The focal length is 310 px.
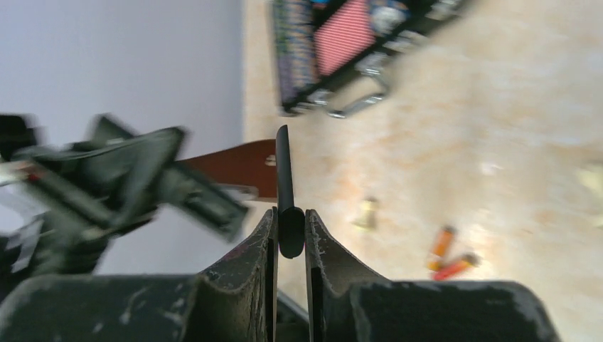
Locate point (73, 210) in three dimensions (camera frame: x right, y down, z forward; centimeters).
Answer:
(-17.8, 2.9, 23.7)

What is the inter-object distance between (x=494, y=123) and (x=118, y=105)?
0.65 meters

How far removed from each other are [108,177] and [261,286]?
9.27 inches

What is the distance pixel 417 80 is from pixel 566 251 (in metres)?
0.19

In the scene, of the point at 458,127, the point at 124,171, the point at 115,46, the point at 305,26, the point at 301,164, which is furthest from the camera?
the point at 115,46

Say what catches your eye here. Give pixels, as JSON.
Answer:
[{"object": "slim black remote control", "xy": [284, 164]}]

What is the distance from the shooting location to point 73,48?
1.889 feet

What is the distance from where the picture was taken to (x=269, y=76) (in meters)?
0.59

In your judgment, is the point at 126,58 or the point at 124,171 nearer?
the point at 124,171

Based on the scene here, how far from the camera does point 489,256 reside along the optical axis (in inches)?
9.97

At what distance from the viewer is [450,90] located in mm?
279

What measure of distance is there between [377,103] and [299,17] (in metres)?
0.17

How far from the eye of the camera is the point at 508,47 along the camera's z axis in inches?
9.36

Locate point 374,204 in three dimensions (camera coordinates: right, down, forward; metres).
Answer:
(0.085, 0.036, 0.361)

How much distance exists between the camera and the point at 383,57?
30.8 cm

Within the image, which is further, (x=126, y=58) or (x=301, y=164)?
(x=126, y=58)

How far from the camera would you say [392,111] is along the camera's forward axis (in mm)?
338

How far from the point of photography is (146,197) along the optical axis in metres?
0.25
